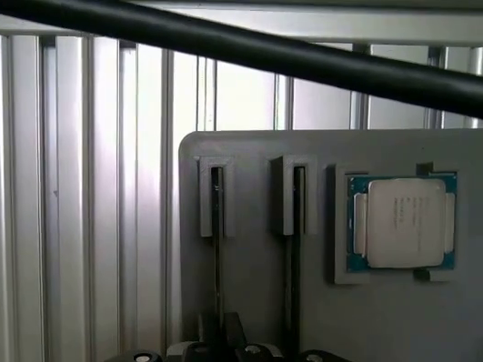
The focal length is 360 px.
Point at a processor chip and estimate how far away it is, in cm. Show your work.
Pixel: (401, 220)
Edges: (349, 223), (453, 221)
Apparent size = sqrt((453 - 349)^2 + (223 - 221)^2) = 104 px
True size ≈ 5.1 cm
Depth = focal length * true size / apparent size = 360 * 5.1 / 104 = 17.7 cm
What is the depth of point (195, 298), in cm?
18.2
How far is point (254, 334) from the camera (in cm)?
18.2
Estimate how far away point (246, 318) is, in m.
0.182
